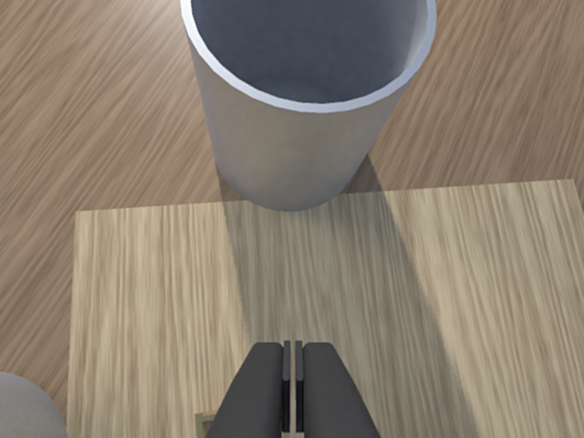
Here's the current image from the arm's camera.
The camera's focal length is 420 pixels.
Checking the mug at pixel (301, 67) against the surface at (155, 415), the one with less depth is the surface at (155, 415).
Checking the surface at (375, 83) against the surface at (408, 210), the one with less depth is the surface at (375, 83).
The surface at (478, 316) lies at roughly 0.22 m from the camera.
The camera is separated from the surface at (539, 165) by 0.25 m.
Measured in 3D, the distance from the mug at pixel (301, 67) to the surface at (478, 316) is 0.17 m.
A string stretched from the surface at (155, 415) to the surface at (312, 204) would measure 0.13 m.
